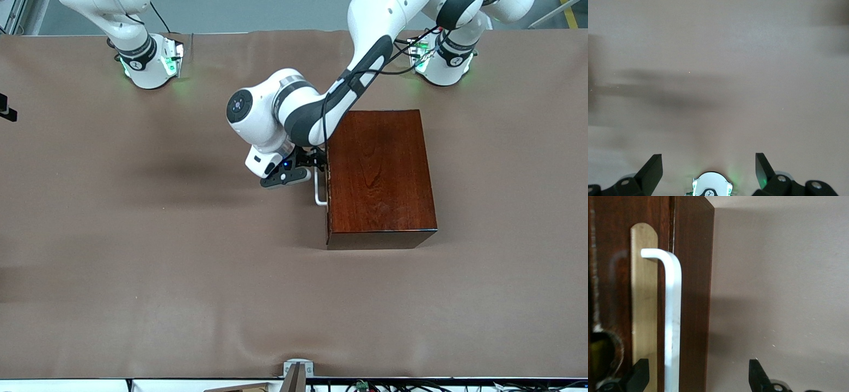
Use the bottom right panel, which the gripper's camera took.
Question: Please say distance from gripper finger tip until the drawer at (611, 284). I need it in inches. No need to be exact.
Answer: Roughly 4 inches.

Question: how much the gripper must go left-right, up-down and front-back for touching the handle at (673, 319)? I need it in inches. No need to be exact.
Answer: 1 inch to the left, 2 inches up and 1 inch back.

